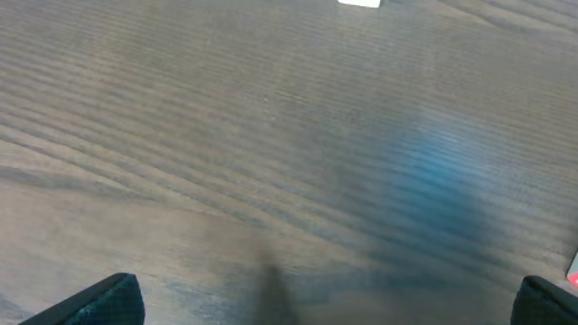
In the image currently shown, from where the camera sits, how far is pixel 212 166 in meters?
0.213

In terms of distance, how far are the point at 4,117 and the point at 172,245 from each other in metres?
0.123

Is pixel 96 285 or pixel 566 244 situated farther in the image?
pixel 566 244

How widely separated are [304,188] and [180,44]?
0.125 metres

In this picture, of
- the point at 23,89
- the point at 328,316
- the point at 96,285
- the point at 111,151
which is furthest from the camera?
the point at 23,89

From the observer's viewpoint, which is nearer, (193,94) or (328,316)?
(328,316)

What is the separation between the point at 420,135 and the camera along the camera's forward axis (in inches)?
8.65

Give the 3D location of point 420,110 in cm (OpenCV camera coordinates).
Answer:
(7.6, -3.0, 22.8)

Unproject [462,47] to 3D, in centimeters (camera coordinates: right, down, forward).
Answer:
(11.3, -7.5, 25.2)

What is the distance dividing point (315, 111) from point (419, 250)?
3.70 inches

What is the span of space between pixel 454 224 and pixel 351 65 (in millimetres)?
113

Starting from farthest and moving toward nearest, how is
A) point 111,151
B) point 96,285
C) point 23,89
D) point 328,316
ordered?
point 23,89 → point 111,151 → point 328,316 → point 96,285

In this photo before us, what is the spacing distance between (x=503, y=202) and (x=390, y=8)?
0.496 ft

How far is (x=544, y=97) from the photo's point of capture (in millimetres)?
232

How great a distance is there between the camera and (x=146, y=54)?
25.1 cm

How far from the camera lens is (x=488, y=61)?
24.6 centimetres

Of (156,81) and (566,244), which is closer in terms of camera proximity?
(566,244)

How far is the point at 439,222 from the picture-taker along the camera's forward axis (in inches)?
7.68

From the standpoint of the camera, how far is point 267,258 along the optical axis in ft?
0.621

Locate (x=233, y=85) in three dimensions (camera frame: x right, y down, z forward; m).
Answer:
(-0.032, -0.045, 0.238)

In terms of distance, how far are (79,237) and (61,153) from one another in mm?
49

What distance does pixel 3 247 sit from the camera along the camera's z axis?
0.639ft

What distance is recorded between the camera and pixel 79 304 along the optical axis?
0.079 meters
